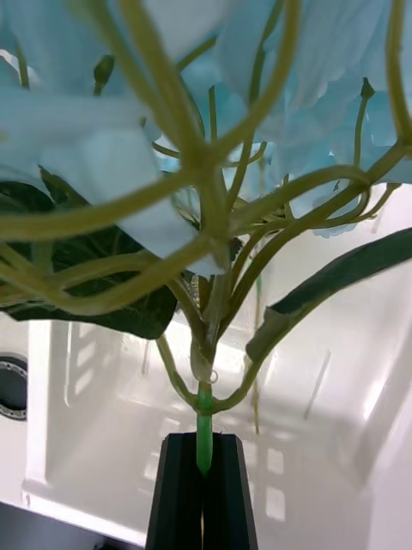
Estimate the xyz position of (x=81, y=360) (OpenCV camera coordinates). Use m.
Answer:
(-0.092, 0.064, 0.252)

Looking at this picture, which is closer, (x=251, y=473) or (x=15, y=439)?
(x=251, y=473)

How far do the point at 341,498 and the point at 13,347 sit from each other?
344 millimetres

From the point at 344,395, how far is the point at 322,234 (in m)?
0.150

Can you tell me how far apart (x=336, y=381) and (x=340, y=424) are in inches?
1.80

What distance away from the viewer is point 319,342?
286 mm

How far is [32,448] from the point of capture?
240 mm

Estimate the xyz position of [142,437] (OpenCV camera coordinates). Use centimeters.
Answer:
(-5.5, 14.6, 30.2)

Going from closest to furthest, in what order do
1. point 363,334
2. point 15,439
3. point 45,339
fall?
1. point 45,339
2. point 363,334
3. point 15,439

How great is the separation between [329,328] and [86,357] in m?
0.198

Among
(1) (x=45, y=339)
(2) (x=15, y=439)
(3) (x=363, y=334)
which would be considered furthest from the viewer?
(2) (x=15, y=439)

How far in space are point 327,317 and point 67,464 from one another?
0.787ft

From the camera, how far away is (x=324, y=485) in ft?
0.949

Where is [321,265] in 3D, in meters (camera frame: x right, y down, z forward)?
(0.093, -0.007, 0.268)

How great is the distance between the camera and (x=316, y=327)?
0.283m

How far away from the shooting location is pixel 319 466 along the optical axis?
30.5 centimetres

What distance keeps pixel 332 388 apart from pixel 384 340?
0.200 ft

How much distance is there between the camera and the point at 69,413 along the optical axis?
258mm

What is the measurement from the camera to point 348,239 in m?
0.258

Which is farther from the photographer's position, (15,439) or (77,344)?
(15,439)

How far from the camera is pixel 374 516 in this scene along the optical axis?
0.270 meters

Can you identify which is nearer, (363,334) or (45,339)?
(45,339)

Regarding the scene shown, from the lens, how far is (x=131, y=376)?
13.05 inches
